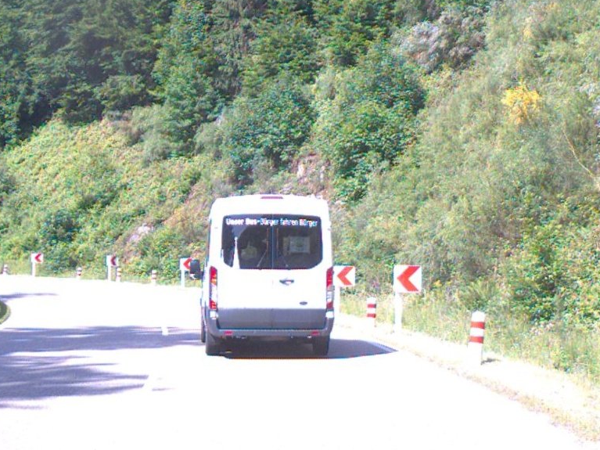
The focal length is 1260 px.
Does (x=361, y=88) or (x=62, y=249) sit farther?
(x=62, y=249)

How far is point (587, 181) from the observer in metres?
27.2

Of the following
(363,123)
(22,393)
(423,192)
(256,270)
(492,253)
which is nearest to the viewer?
(22,393)

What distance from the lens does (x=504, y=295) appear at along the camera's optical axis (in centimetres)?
2703

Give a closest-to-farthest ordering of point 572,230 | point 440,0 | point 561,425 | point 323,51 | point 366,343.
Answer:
point 561,425, point 366,343, point 572,230, point 440,0, point 323,51

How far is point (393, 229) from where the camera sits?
137 feet

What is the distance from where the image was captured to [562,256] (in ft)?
86.6

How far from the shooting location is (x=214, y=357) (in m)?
19.8

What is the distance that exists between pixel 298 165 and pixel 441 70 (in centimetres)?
904

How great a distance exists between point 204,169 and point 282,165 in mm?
10602

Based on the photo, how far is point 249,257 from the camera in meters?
19.2

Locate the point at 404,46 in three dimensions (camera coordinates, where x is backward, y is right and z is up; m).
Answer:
(-67.22, 5.53, 9.00)

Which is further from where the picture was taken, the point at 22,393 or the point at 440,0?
the point at 440,0

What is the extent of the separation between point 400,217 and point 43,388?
28135mm

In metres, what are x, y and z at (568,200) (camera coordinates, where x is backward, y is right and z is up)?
(-29.03, 6.16, 0.53)

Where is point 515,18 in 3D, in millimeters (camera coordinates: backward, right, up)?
(-56270, 9597, 8726)

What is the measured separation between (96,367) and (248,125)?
54.5m

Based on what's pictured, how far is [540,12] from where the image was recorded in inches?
1921

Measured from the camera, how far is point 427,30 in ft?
222

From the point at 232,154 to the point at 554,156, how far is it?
149ft

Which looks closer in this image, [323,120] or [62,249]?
[323,120]

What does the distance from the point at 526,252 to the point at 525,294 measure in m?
4.49

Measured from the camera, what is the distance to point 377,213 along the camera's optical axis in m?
47.8
